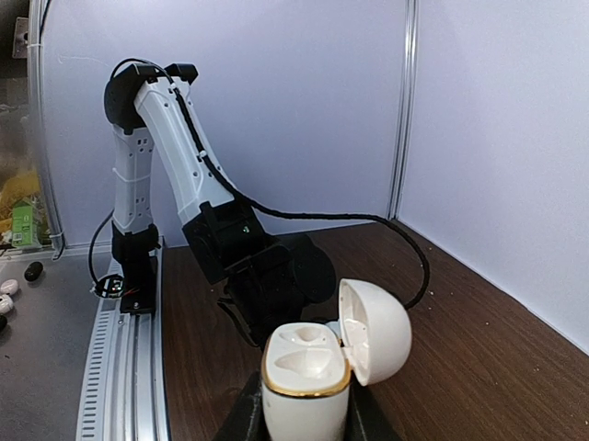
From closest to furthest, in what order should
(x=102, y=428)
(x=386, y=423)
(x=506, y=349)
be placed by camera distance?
(x=386, y=423) → (x=102, y=428) → (x=506, y=349)

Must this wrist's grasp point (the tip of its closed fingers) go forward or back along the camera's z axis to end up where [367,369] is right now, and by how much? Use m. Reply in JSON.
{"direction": "back", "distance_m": 0.025}

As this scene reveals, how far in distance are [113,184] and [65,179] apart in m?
0.13

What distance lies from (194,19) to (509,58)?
73.3cm

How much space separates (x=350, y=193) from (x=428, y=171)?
0.810 ft

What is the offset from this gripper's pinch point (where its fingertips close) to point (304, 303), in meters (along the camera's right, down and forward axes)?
(0.003, 0.026, 0.195)

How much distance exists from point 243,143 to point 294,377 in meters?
0.75

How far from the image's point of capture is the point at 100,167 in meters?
0.65

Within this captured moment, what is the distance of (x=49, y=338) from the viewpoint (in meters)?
0.39

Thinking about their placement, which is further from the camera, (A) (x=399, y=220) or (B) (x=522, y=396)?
(A) (x=399, y=220)

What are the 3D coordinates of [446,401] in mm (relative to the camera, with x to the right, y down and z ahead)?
(210, 259, 357)

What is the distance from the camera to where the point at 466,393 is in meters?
0.36

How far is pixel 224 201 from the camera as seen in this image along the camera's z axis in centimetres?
33.8

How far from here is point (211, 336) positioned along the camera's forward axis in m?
0.47

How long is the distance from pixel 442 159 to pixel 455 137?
0.08 meters

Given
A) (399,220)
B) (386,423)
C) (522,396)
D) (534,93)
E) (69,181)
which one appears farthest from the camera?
(399,220)

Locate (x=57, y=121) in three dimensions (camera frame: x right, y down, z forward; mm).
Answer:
(-574, -231, 564)

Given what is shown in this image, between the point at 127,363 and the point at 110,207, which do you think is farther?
the point at 110,207

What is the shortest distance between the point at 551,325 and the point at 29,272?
1.15 meters

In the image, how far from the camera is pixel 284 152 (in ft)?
2.68

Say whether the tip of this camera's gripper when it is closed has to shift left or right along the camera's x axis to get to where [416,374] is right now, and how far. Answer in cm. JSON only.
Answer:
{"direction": "right", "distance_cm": 17.6}

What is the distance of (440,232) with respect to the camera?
2.711 ft

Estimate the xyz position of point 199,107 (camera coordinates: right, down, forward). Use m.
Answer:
(-0.238, -0.267, 0.689)

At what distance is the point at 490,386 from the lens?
368 mm

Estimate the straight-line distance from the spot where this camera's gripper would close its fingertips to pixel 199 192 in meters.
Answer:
0.27

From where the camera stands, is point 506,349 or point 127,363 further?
point 506,349

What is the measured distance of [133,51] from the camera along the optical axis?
1.898 ft
